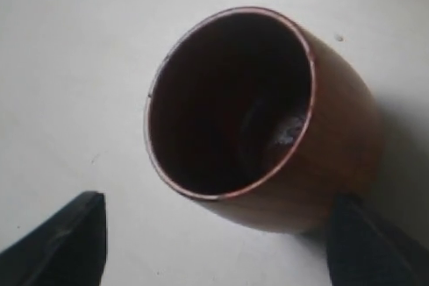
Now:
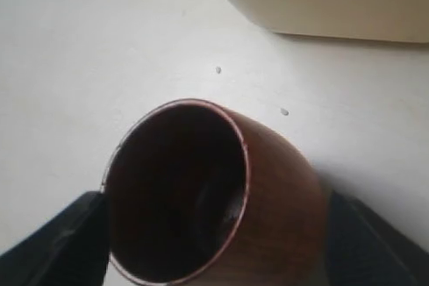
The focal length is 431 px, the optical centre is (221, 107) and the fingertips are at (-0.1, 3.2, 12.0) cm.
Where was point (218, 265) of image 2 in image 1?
[274, 181]
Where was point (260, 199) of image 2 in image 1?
[324, 116]
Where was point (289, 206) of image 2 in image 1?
[351, 128]
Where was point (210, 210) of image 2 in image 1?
[254, 134]
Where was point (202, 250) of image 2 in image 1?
[246, 171]
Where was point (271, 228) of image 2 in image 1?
[331, 149]
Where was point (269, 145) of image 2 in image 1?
[335, 61]
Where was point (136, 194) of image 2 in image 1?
[182, 109]
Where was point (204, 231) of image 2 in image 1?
[246, 154]
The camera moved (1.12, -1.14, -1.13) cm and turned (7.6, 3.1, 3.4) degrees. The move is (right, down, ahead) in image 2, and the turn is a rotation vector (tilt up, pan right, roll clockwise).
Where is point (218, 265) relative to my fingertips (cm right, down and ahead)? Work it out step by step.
Match in image 1: (274, 181)
Lens distortion: small
With the camera's turn undone = (274, 181) rotated by (-7.6, -3.1, -3.4) degrees = (258, 238)
Parallax in x = 258 − 218 = 40 px
Pixels from centre = 258 − 221 = 37 px
Depth = (focal length × move right − pixels from centre × move ahead) / parallax = (431 × 1.12 − 37 × (-1.13)) / 40 = (482.72 − (-41.81)) / 40 = 524.53 / 40 = 13.1 cm
Right of the camera = (x − centre x) × depth / focal length = (218 − 221) × 13.1 / 431 = -0.1 cm
Down from the camera = (y − centre y) × depth / focal length = (265 − 107) × 13.1 / 431 = 4.8 cm
Offset = (right, down, depth) − fingertips = (-0.1, 4.8, 13.1) − (-0.1, 3.2, 12.0) = (0.0, 1.6, 1.1) cm
Between the fingers? no
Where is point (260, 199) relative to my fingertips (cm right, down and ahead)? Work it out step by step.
Match in image 1: (324, 116)
Lens distortion: small
With the camera's turn undone = (324, 116) rotated by (-7.6, -3.1, -3.4) degrees = (303, 168)
Parallax in x = 303 − 260 = 43 px
Pixels from centre = 303 − 221 = 82 px
Depth = (focal length × move right − pixels from centre × move ahead) / parallax = (431 × 1.12 − 82 × (-1.13)) / 43 = (482.72 − (-92.66)) / 43 = 575.38 / 43 = 13.4 cm
Right of the camera = (x − centre x) × depth / focal length = (260 − 221) × 13.4 / 431 = 1.2 cm
Down from the camera = (y − centre y) × depth / focal length = (199 − 107) × 13.4 / 431 = 2.9 cm
Offset = (right, down, depth) − fingertips = (1.2, 2.9, 13.4) − (-0.1, 3.2, 12.0) = (1.3, -0.3, 1.4) cm
Between the fingers? maybe
